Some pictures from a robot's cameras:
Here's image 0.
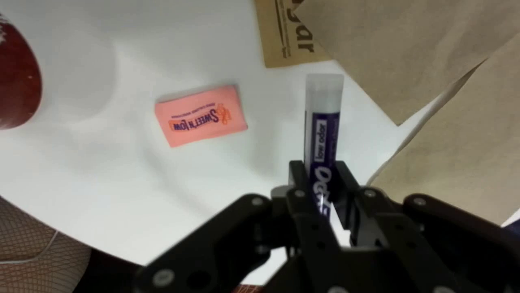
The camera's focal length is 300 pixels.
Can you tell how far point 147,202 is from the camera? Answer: roughly 25 cm
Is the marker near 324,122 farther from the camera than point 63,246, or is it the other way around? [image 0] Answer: point 63,246
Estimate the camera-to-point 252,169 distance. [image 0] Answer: roughly 23 cm
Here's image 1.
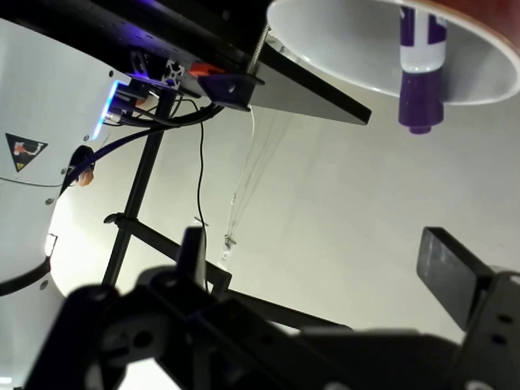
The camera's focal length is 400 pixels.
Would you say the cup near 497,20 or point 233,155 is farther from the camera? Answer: point 233,155
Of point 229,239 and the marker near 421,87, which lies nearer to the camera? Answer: the marker near 421,87
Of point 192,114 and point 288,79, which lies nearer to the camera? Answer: point 288,79
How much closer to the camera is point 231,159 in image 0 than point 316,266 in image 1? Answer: 113 cm
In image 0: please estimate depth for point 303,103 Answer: roughly 21 cm
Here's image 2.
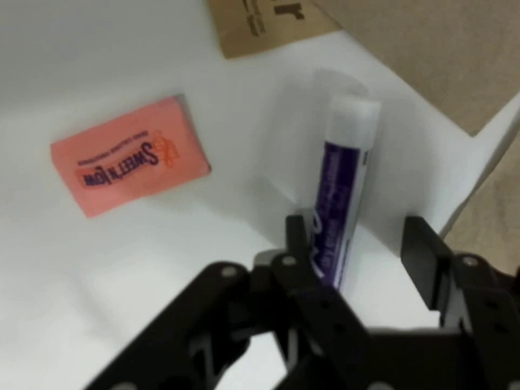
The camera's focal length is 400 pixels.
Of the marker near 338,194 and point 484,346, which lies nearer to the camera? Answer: point 484,346
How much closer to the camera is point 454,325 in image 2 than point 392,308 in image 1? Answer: 104 cm
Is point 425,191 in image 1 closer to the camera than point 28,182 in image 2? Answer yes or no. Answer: no
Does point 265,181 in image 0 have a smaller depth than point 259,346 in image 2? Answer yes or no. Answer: no
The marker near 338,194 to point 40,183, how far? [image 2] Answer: roughly 13 cm
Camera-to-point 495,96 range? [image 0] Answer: roughly 20 cm
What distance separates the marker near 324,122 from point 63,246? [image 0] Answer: roughly 125 cm
